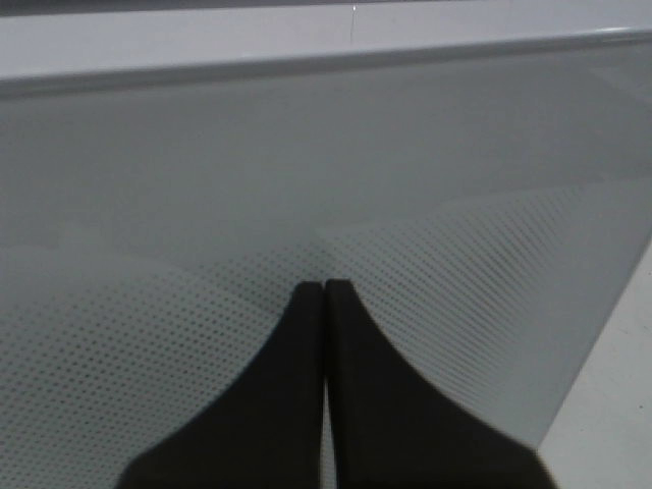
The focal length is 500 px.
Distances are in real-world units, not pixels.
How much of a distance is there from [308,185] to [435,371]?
0.318ft

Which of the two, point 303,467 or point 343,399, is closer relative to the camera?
point 303,467

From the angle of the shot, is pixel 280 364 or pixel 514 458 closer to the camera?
pixel 514 458

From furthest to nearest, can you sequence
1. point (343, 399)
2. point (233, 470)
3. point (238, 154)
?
point (238, 154)
point (343, 399)
point (233, 470)

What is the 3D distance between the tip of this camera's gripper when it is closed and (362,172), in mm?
46

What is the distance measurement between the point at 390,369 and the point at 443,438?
0.021 m

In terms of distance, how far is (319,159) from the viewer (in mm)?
121

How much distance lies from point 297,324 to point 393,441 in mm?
39

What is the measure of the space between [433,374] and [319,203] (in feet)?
0.301

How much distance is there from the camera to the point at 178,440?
0.200 ft

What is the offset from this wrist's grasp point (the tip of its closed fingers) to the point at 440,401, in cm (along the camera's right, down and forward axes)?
(1.7, -0.6, -4.9)

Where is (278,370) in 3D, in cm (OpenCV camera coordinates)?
(-0.7, 2.4, 8.1)

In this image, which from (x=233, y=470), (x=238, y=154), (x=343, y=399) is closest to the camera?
(x=233, y=470)

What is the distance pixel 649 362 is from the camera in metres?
0.313

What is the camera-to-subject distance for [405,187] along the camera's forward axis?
13.6cm

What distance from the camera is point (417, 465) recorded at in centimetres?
5.4

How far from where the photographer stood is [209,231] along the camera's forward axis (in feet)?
0.393

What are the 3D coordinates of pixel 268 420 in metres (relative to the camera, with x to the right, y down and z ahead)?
(-0.007, 0.026, 0.066)

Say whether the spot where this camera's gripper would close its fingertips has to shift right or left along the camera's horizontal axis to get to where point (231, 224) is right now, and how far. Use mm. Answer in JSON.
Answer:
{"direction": "left", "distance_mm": 22}

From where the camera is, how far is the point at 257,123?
111mm

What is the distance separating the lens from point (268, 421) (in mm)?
66

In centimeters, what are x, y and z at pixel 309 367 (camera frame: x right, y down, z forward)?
(-0.2, 2.4, 8.2)

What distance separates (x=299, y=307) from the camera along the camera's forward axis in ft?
0.339

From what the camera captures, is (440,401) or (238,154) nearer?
(440,401)

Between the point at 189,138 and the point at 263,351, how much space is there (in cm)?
4.9
